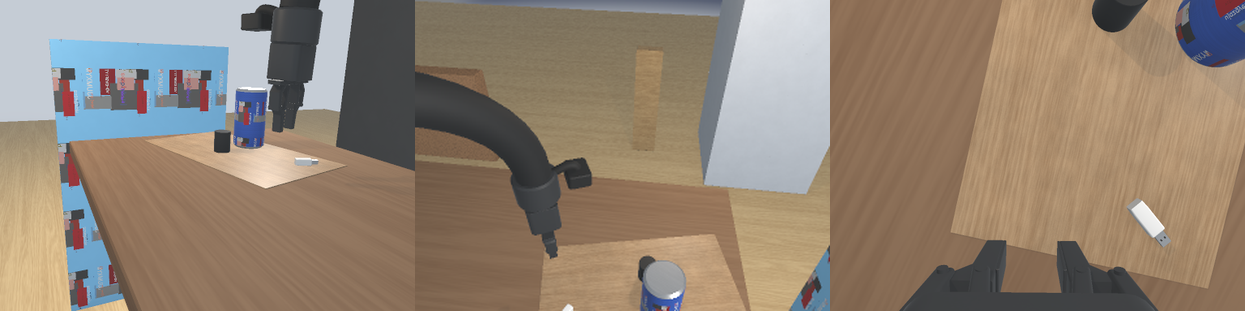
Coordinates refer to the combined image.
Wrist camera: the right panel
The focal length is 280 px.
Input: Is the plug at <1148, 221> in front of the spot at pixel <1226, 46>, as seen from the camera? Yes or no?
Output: No
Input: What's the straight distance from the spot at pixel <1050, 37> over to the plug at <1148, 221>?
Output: 16.3 cm
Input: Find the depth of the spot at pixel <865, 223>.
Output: 22.2 cm
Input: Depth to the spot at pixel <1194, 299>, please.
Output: 23.0 cm
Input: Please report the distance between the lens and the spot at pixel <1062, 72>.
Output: 22.0 cm
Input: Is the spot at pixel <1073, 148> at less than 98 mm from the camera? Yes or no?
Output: No
